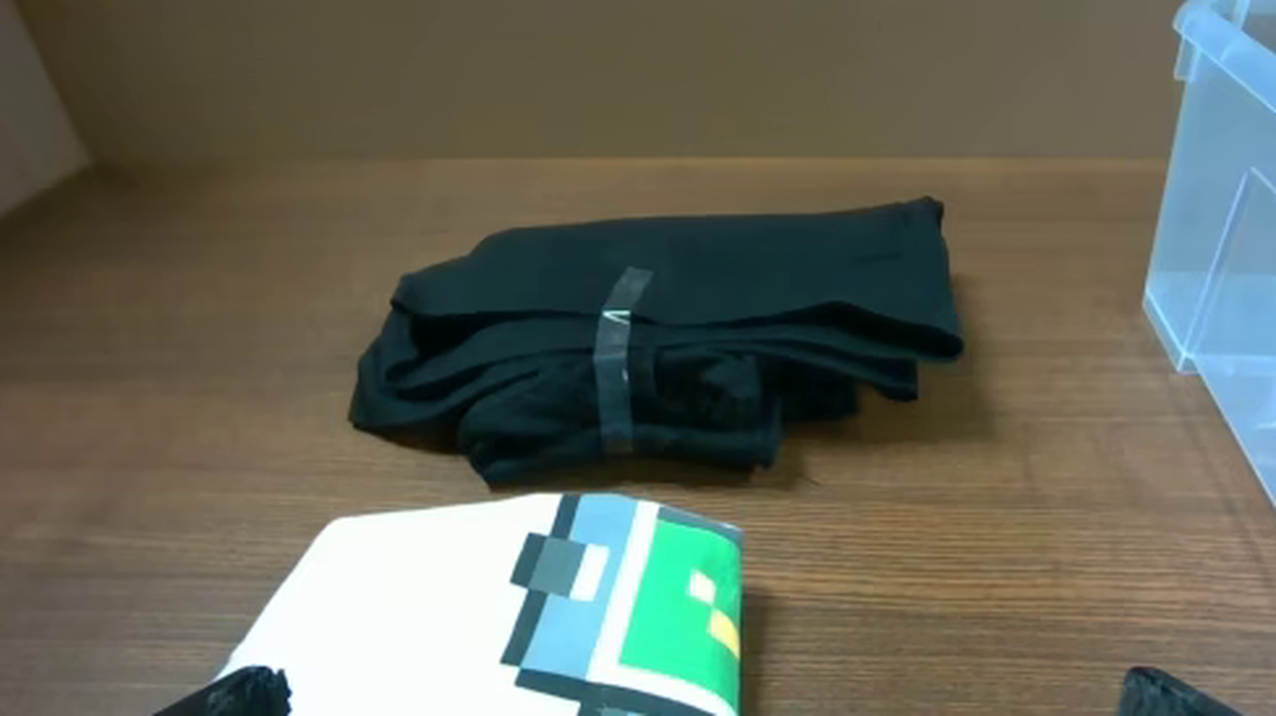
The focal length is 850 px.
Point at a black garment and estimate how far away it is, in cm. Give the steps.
Pixel: (796, 304)
Edges: (358, 366), (958, 324)
Span in pixels = √((958 − 358)² + (366 − 324)²) = 601 px
Real span ≈ 25.5 cm
Distance from the camera = focal length × real span ÷ span in pixels = 850 × 25.5 ÷ 601 = 36.1 cm
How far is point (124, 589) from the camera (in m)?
0.303
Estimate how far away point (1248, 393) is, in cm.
32.4
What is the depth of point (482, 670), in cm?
22.6
